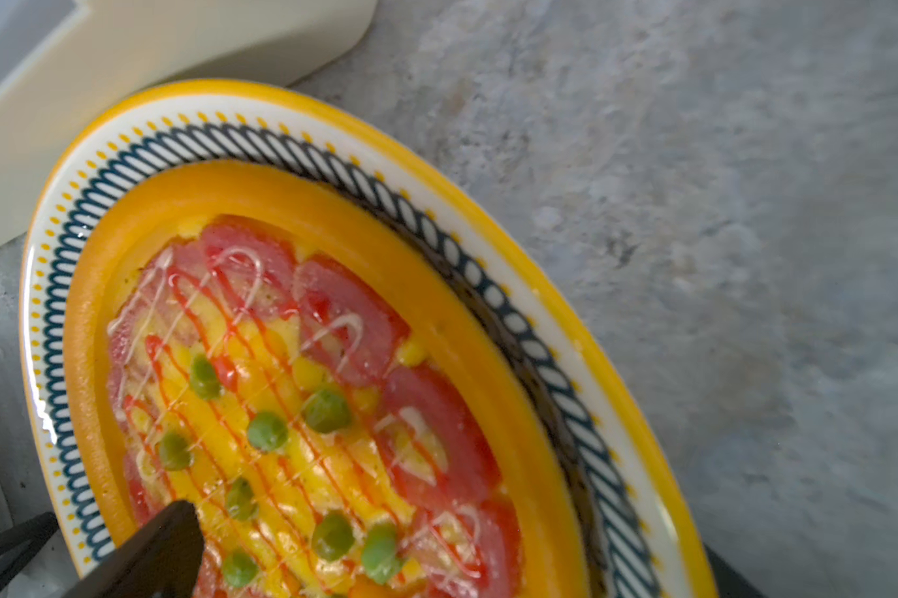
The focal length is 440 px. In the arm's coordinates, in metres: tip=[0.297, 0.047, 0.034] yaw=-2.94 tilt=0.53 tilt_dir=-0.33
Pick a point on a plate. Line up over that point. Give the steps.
Plate: pixel (188, 122)
Where the gripper would land: (423, 524)
Error right in the picture ≈ -0.043 m
Error up in the picture ≈ 0.078 m
Picture right, in the arm's axes = (cos(yaw), sin(yaw)) = (cos(-2.94), sin(-2.94)) = (-0.980, -0.200)
Picture up, in the arm's axes = (-sin(yaw), cos(yaw)) = (0.200, -0.980)
Move = error right * picture right + error up * picture up = -0.043 * (-0.980, -0.200) + 0.078 * (0.200, -0.980) = (0.058, -0.068) m
Goal = tip + move = (0.297, 0.047) + (0.058, -0.068) = (0.355, -0.021) m
Length of the move = sqrt(0.058^2 + (-0.068)^2) = 0.089 m
Lined up before the move (within 0.02 m)? 0.089 >= 0.02, so no
